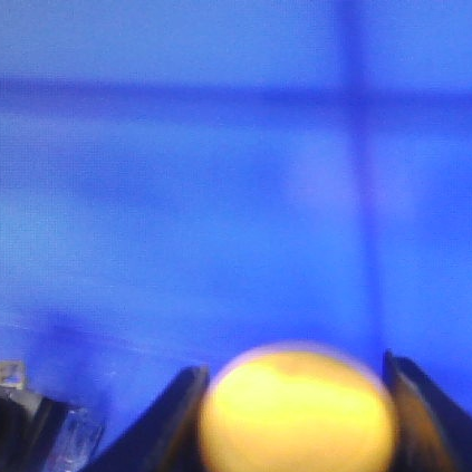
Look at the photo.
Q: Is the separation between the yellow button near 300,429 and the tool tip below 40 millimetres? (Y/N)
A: Y
